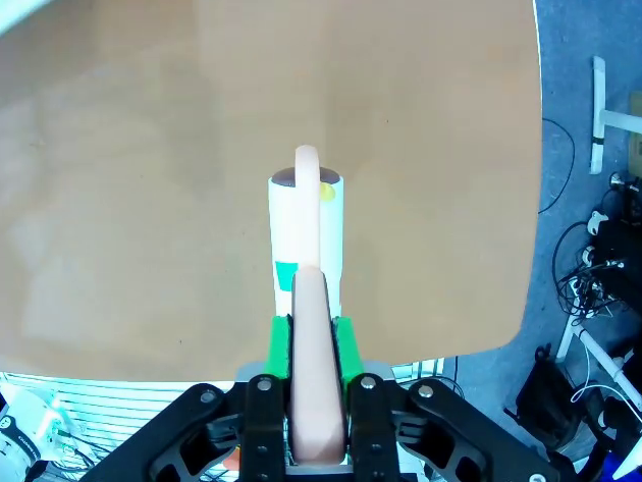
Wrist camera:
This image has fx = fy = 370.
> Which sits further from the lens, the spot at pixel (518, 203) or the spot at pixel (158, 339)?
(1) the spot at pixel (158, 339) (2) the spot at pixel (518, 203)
1
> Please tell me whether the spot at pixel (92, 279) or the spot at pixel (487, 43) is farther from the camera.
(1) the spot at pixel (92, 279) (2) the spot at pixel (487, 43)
1
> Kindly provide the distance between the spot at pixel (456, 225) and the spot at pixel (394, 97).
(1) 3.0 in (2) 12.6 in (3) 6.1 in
3
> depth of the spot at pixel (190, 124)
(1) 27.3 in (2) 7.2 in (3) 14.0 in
3
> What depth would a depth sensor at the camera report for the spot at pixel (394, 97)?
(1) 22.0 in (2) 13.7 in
2
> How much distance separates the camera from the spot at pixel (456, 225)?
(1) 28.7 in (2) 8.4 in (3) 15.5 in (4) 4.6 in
3
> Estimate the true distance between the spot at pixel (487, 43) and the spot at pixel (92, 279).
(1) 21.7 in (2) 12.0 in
1
